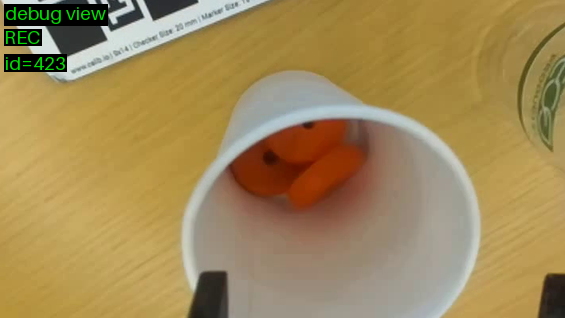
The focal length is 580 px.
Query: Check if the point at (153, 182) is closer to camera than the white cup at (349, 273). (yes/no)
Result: no
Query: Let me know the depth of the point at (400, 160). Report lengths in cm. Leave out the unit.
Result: 22.4
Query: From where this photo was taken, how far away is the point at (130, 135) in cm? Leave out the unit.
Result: 26.6
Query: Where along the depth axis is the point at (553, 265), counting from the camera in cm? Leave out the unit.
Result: 31.8
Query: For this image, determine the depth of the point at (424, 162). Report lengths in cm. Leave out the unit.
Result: 19.2
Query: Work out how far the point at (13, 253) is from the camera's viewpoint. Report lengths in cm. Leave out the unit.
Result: 28.1
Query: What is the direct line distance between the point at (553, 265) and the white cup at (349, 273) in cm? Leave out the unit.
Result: 15.8
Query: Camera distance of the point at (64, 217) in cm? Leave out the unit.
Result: 27.8
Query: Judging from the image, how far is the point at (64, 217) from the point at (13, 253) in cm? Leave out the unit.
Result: 3.3
